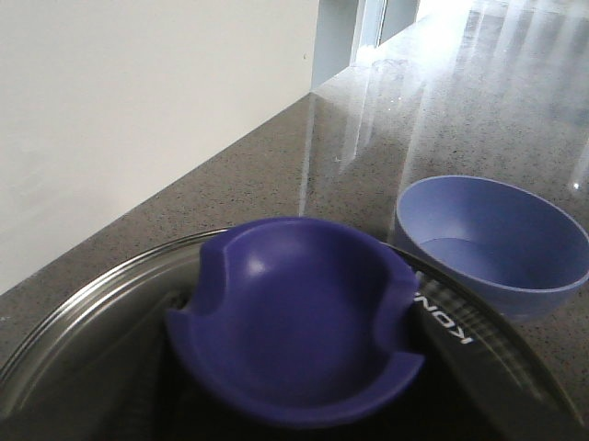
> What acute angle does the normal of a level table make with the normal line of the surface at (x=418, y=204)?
68°
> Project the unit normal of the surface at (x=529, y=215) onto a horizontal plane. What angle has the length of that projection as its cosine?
18°
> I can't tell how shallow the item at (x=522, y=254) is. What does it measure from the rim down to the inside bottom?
53 millimeters
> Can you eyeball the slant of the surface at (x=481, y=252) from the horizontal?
1°
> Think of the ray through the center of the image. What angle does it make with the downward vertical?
53°
